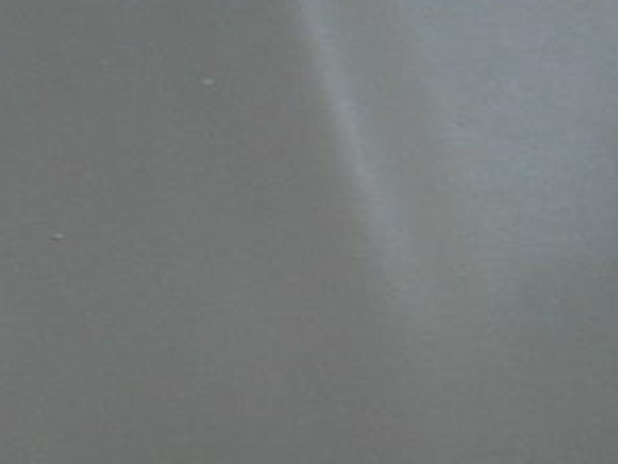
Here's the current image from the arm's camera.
The depth of the spot at pixel [192, 144] is 16 in.
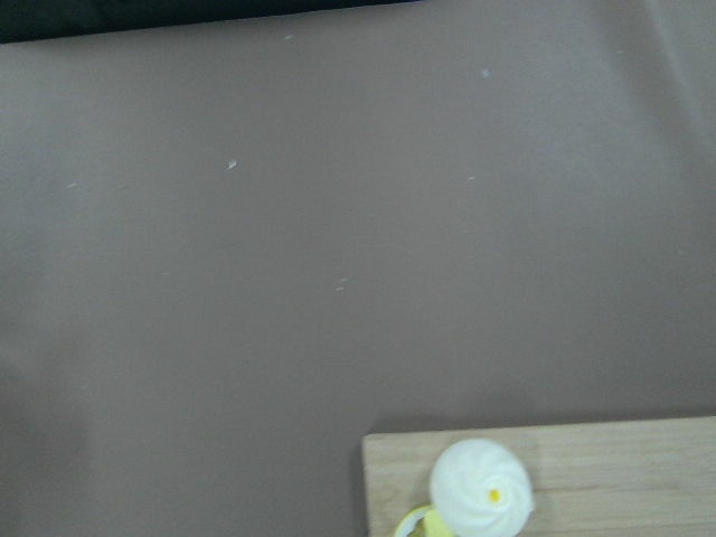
The depth of the spot at pixel [150, 56] is 18 in.
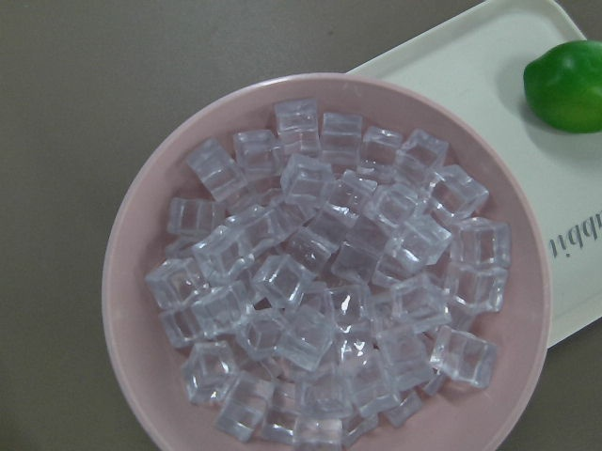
The depth of the spot at pixel [448, 380] is 9 in.
